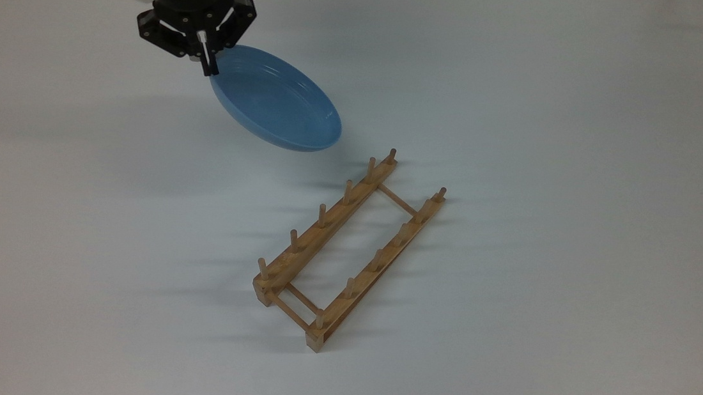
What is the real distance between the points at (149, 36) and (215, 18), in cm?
7.5
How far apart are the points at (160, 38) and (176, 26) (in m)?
0.023
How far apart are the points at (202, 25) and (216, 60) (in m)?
0.063
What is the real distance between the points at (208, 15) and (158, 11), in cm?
5.1
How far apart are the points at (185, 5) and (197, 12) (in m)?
0.043
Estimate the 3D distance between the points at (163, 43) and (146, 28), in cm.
2.8
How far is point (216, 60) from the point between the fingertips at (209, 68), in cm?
2.3
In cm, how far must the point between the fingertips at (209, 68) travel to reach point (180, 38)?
5.9
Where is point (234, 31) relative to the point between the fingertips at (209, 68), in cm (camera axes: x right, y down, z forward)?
3.9, -3.0, -5.8
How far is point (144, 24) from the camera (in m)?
0.606
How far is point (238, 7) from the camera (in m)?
0.622
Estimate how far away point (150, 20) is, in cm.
60.4
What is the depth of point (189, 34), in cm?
61.8
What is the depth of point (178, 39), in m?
0.647
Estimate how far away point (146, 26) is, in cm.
60.4
